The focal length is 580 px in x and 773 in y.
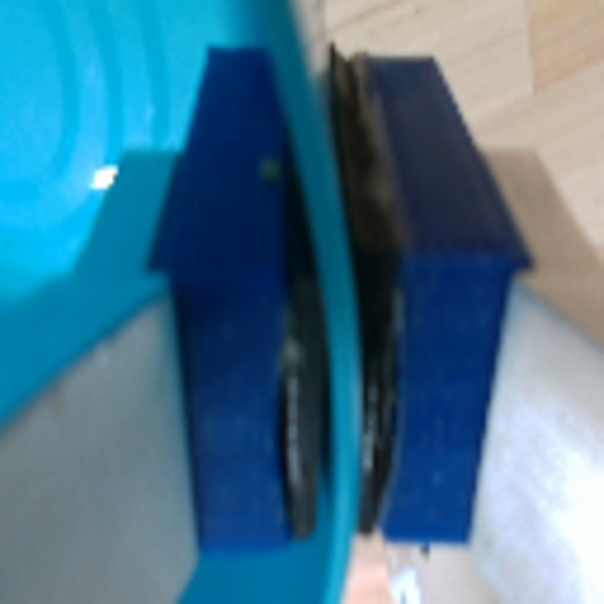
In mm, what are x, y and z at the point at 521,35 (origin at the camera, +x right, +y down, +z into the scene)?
(71, -64, 191)

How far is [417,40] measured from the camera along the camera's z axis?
0.628ft

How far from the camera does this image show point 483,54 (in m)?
0.194

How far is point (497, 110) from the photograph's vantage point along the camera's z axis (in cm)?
20.6

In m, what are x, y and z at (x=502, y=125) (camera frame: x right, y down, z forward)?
(0.071, -0.047, 0.209)

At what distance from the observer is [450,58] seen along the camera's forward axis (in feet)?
0.639

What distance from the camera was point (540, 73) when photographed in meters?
0.198

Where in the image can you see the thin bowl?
(96,191)

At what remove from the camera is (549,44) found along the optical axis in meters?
0.193

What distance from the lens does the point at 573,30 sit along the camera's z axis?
0.190m

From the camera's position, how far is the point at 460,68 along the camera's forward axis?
197 mm
